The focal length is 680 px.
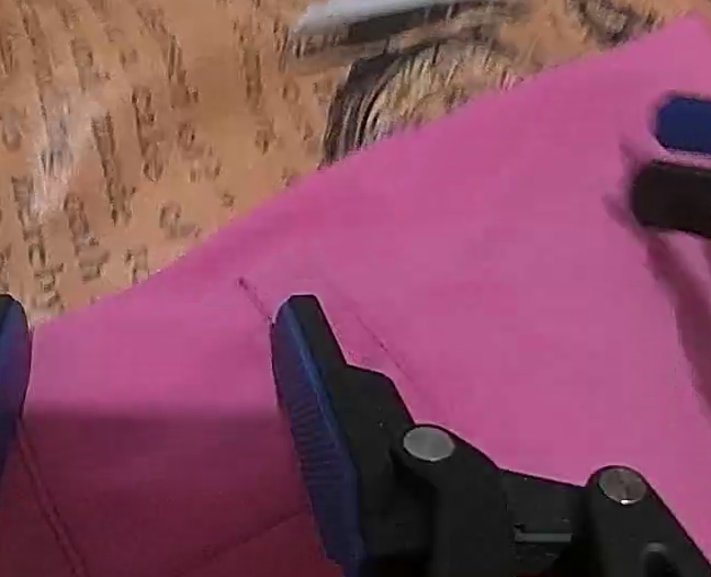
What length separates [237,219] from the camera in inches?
6.20

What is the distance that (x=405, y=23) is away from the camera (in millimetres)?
204

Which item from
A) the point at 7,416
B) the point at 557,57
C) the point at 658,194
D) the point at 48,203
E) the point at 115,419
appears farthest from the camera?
the point at 557,57

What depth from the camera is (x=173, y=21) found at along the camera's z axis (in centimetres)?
16.6

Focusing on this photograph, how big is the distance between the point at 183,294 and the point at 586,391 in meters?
0.102

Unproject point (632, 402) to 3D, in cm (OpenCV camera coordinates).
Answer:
(7.6, 3.3, 17.0)

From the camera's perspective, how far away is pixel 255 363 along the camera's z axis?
0.436 ft

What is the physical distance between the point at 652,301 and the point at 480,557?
5.47 inches

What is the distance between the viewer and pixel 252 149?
0.170 meters

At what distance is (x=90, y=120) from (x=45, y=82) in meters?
0.016

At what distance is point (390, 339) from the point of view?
149mm

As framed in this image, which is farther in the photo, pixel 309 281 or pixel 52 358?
pixel 309 281

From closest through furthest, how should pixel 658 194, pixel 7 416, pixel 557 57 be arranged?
pixel 7 416
pixel 658 194
pixel 557 57

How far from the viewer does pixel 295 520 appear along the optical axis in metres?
0.123

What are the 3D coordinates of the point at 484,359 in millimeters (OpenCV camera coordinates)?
(31, 17, 157)

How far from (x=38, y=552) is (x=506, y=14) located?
0.233 meters

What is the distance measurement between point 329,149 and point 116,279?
6.9 cm

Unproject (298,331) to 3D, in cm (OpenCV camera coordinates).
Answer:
(-0.9, 0.7, 11.0)

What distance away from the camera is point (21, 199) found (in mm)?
140

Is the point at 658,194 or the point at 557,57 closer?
the point at 658,194

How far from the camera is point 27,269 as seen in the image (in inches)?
5.46

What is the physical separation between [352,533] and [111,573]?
0.180 feet

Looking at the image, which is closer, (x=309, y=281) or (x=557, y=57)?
(x=309, y=281)
